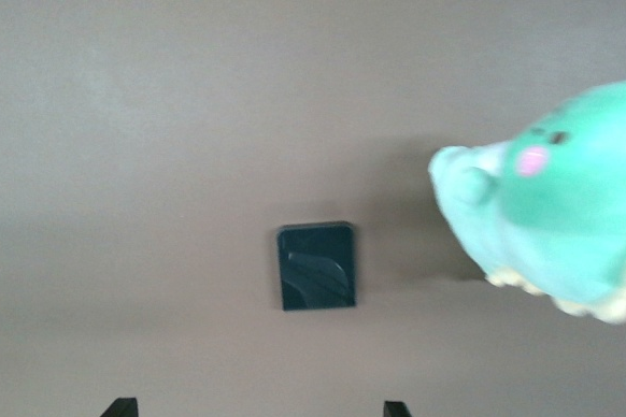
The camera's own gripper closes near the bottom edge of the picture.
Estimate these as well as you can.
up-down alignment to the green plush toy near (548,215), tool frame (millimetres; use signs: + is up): +76
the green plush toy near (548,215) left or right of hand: right
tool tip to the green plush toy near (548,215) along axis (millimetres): 71
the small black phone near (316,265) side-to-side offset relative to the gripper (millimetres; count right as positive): +37
